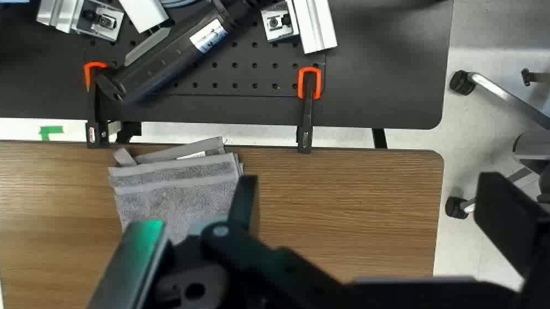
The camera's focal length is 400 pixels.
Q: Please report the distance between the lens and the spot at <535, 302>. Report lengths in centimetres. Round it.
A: 7 cm
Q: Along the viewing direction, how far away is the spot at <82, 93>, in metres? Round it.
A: 0.54 m
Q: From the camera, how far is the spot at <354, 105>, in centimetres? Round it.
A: 52 cm
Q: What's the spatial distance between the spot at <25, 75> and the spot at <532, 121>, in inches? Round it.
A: 55 in
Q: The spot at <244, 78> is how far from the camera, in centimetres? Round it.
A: 52 cm
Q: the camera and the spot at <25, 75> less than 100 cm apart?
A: Yes
